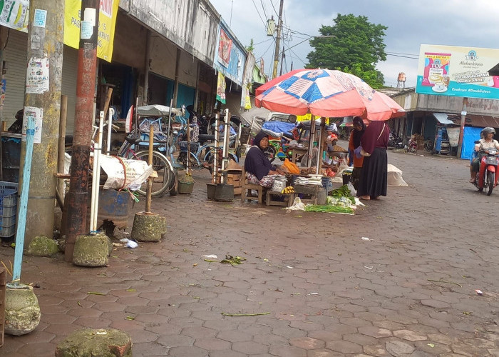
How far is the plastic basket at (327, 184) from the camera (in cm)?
1069.5
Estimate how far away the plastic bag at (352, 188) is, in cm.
1202.3
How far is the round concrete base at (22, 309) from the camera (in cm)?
357.0
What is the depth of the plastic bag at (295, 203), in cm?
968.8
